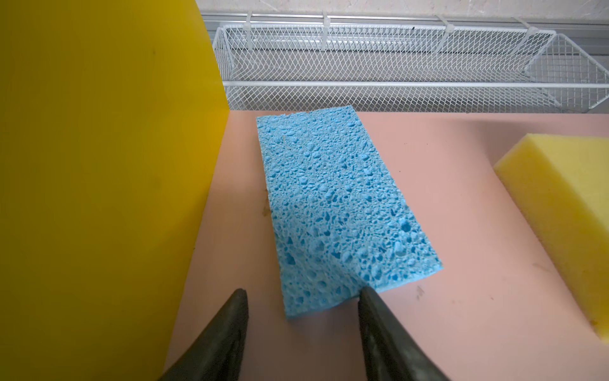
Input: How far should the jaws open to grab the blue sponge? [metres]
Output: 0.071
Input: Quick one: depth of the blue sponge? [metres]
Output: 0.103
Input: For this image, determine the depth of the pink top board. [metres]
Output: 0.100
